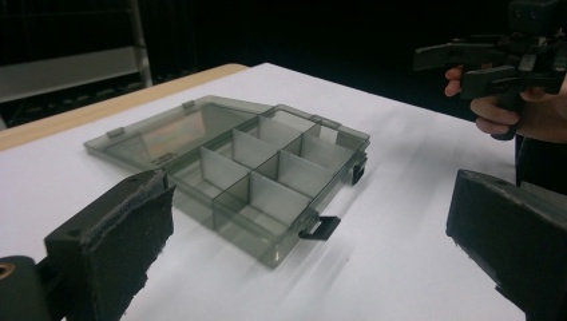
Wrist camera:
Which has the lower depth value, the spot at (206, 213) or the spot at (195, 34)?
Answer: The spot at (206, 213).
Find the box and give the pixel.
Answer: (248, 181)
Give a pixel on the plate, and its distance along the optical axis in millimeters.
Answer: This image doesn't seem to have a plate in it.
